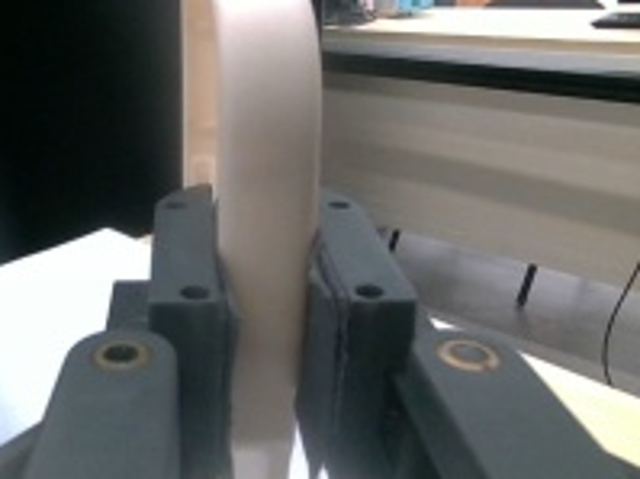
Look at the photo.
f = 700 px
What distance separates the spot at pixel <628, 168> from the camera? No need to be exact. 5 ft
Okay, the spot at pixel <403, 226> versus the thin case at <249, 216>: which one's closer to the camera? the thin case at <249, 216>
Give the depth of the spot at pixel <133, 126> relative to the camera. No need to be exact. 5 ft
